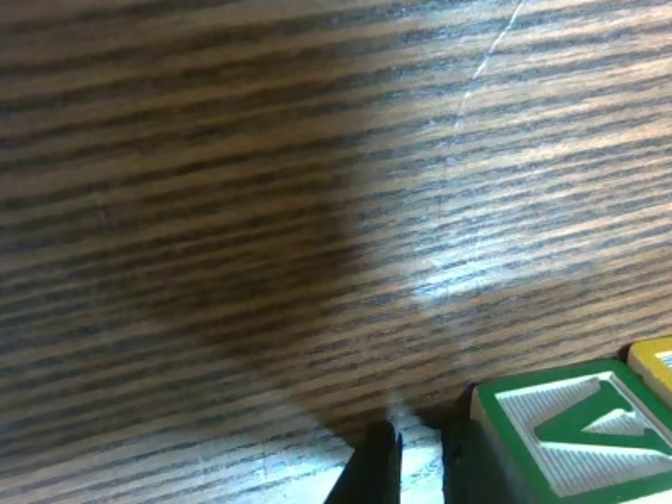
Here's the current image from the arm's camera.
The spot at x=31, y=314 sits 8.0 cm from the camera.
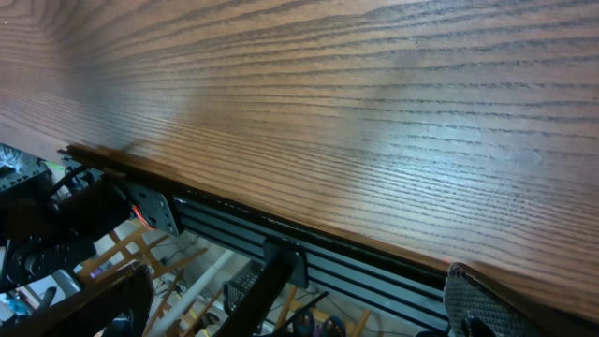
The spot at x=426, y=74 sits 17.5 cm from the camera.
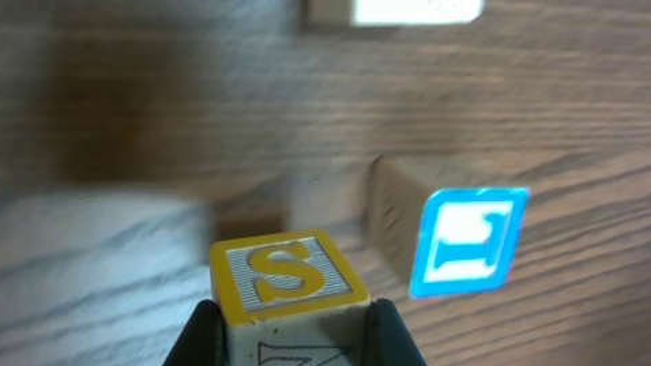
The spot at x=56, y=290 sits 11.5 cm from the camera.
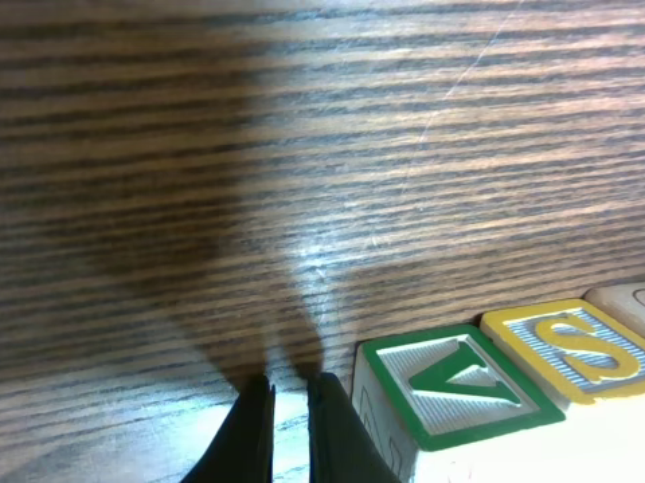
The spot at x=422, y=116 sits 8.0 cm from the camera.
